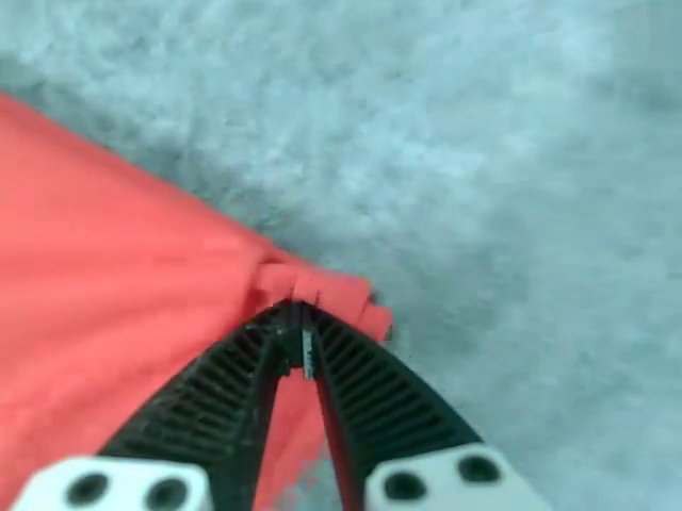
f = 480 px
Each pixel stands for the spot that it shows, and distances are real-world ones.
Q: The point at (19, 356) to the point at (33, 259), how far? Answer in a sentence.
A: The distance of the point at (19, 356) from the point at (33, 259) is about 0.032 m.
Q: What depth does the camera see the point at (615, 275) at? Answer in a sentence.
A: Seen from the camera, the point at (615, 275) lies at a depth of 0.138 m.
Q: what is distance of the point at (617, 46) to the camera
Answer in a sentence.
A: As far as I can tell, the point at (617, 46) is 0.114 m from the camera.
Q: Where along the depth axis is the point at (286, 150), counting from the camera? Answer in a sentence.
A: The point at (286, 150) has a depth from the camera of 0.123 m.
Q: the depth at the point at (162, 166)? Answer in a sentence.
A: The image puts the point at (162, 166) at a depth of 0.124 m.
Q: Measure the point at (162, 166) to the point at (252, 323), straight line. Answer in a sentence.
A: As the crow flies, the point at (162, 166) to the point at (252, 323) is 0.046 m.
